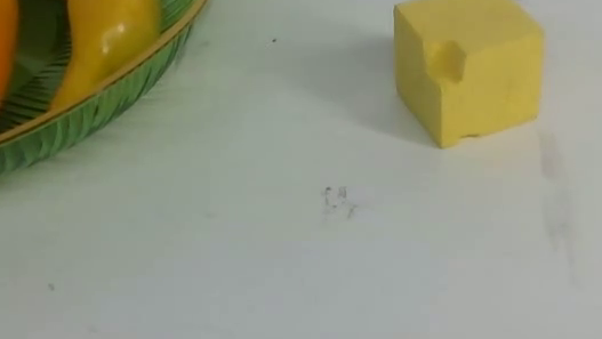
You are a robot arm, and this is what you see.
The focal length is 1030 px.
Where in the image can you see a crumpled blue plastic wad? No crumpled blue plastic wad visible.
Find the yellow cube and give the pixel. [468, 62]
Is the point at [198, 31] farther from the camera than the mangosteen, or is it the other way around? Not in the image.
